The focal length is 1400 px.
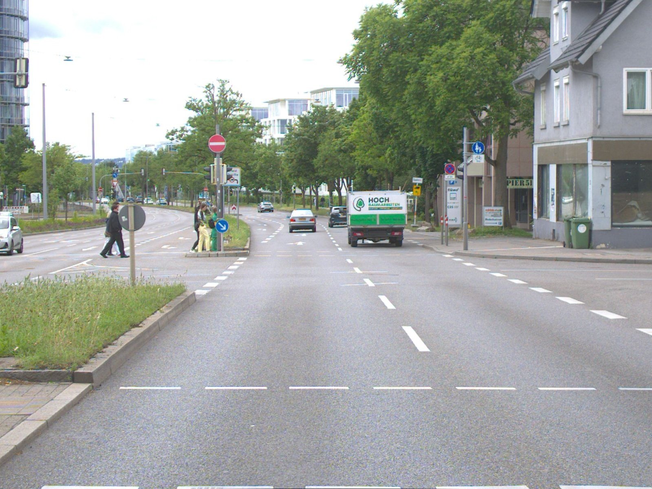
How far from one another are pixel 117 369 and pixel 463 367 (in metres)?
3.36

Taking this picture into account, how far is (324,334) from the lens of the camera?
16.6 meters

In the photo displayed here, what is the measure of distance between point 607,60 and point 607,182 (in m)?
3.90

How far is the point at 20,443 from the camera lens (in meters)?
8.68

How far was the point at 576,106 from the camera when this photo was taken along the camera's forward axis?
1974 inches

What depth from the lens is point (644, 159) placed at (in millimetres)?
45256

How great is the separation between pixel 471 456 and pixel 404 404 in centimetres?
230

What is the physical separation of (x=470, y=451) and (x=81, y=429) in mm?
2736

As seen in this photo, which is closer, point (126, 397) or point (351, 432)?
point (351, 432)

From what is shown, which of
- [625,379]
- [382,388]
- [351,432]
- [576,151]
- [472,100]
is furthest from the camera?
[472,100]

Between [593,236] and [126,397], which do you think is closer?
[126,397]

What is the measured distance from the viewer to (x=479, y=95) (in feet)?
197

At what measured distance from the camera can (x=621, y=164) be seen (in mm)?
45200

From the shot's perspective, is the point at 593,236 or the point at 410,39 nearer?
the point at 593,236

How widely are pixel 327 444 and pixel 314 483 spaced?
1356 millimetres

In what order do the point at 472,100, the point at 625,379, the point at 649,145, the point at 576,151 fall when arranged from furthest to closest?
1. the point at 472,100
2. the point at 576,151
3. the point at 649,145
4. the point at 625,379

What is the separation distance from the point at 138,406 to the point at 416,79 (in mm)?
53415

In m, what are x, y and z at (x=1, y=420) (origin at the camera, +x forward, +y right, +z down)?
(9.62, -2.24, 1.20)

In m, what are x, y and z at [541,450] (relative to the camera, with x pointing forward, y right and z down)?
(8.93, 1.38, 1.31)

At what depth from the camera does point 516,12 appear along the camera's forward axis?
6057cm

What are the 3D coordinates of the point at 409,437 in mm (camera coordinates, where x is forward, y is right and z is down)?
(9444, 563, 1292)

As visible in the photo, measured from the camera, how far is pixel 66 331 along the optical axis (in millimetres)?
12716

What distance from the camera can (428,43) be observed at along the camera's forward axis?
6225cm
